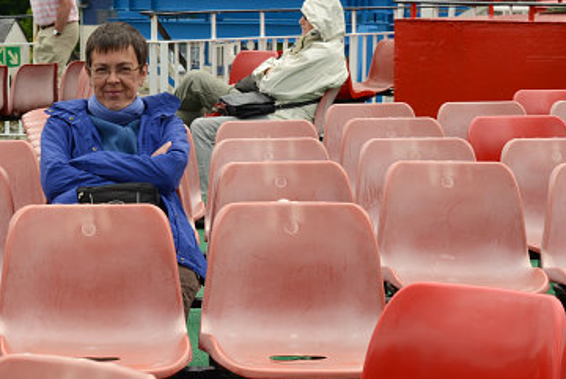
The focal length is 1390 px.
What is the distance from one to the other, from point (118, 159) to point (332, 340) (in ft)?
2.94

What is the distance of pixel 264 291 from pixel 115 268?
451mm

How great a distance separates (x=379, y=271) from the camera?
408 cm

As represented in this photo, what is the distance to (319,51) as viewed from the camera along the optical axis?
805cm

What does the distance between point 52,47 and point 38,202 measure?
573cm

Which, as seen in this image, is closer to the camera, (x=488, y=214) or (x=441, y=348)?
(x=441, y=348)

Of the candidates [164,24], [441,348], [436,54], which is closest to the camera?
[441,348]

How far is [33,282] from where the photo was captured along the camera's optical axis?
3.98 m

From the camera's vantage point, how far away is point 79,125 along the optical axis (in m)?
4.48

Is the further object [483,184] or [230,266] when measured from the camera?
[483,184]

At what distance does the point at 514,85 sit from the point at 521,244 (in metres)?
5.97

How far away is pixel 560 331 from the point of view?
9.95 ft

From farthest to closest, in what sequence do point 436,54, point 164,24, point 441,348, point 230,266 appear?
1. point 164,24
2. point 436,54
3. point 230,266
4. point 441,348

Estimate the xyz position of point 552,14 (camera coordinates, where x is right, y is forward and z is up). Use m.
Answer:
(2.32, 12.04, 1.51)

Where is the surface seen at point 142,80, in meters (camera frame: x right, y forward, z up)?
(-0.47, 4.65, 0.37)

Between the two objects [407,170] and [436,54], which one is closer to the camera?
[407,170]

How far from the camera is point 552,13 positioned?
476 inches

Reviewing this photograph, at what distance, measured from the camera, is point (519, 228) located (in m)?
4.88

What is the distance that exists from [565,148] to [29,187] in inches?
87.4

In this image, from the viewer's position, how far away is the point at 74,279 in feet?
13.2

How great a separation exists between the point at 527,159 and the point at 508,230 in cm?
100

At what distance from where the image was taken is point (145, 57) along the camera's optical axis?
15.1ft

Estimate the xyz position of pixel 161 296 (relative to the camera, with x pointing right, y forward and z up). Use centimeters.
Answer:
(-36, 406, -31)
